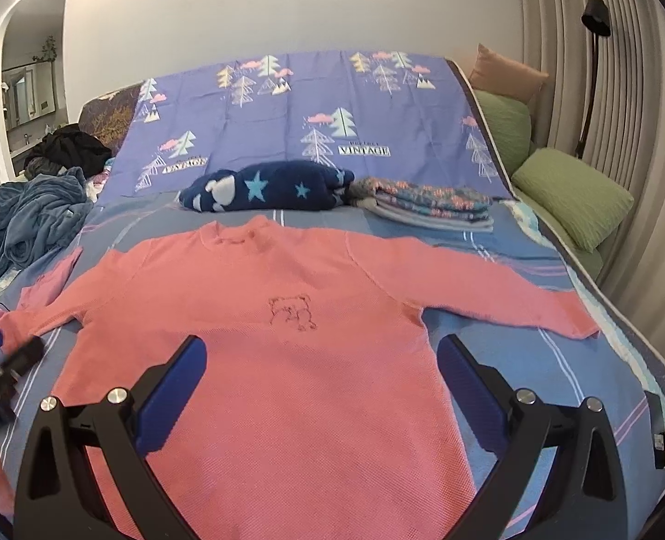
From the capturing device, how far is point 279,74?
0.948m

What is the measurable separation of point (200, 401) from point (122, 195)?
858 mm

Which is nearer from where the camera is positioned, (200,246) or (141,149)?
(200,246)

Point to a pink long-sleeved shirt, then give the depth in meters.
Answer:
(293, 360), 0.227 meters

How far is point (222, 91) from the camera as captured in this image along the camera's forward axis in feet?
3.075

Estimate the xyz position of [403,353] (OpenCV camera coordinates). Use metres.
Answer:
(0.062, 0.072, 0.233)

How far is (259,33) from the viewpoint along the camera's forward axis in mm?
935

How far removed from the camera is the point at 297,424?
7.22 inches

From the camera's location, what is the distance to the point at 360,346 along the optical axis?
9.43 inches

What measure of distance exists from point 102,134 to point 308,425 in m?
1.478

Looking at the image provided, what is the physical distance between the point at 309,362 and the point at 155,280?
0.720 feet

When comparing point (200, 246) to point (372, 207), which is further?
point (372, 207)

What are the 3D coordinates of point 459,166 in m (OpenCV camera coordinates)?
(0.439, -0.349, 0.854)

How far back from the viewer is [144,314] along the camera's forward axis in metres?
0.252

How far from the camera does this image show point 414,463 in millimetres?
154

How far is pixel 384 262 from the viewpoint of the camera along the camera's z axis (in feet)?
1.101

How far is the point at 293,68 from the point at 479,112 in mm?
799

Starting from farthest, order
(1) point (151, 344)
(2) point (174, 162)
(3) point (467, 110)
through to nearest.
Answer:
1. (3) point (467, 110)
2. (2) point (174, 162)
3. (1) point (151, 344)

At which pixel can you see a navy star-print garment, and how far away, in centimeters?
[270,190], 48.7 centimeters
